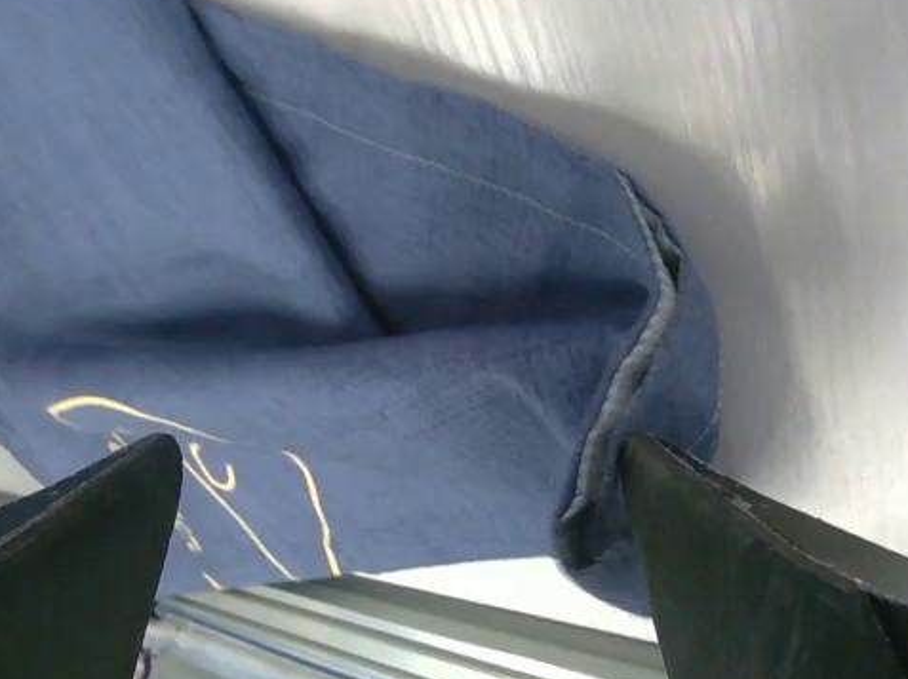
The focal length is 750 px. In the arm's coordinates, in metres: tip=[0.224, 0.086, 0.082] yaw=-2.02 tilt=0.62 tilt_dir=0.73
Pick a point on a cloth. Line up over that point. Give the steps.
Cloth: at (138, 213)
Spot straight below the gripper: (542, 293)
Gap right in the picture ~ -0.160 m
Gap up in the picture ~ -0.024 m (as if seen from straight overhead; perspective puts the point's pixel above the landing spot)
Picture right, in the arm's axes = (cos(yaw), sin(yaw)) = (cos(-2.02), sin(-2.02)) = (-0.434, -0.901)
Picture up, in the arm's axes = (-sin(yaw), cos(yaw)) = (0.901, -0.434)
Move = gap right * picture right + gap up * picture up = -0.160 * (-0.434, -0.901) + (-0.024) * (0.901, -0.434) = (0.048, 0.155) m
Target = tip + move = (0.224, 0.086) + (0.048, 0.155) = (0.272, 0.241) m
Distance to move = sqrt(0.048**2 + 0.155**2) = 0.162 m
Lined up before moving (within 0.02 m)? 0.162 >= 0.02, so no
